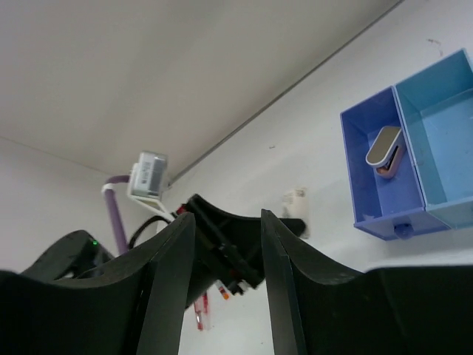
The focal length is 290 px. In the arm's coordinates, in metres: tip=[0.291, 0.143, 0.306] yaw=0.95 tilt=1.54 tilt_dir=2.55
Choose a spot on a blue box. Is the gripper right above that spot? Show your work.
Blue box: at (436, 97)
Where the gripper would land: (449, 305)
Error right in the image ≈ 0.089 m, after correcting for the viewing angle (in raw pixels, the point is left of the landing spot)
Error up in the image ≈ 0.223 m
Image right, in the arm's axes = (cos(yaw), sin(yaw)) = (cos(0.95), sin(0.95)) = (0.582, 0.813)
Image up, in the arm's axes = (-sin(yaw), cos(yaw)) = (-0.813, 0.582)
Move = error right · image right + error up · image up = 0.089 · (0.582, 0.813) + 0.223 · (-0.813, 0.582) = (-0.130, 0.202) m
Target = tip + move = (0.291, 0.143) + (-0.130, 0.202) = (0.161, 0.345) m
Distance to move = √((-0.130)² + 0.202²) = 0.240 m
Lined up (within 0.02 m)? 0.240 ≥ 0.02, so no
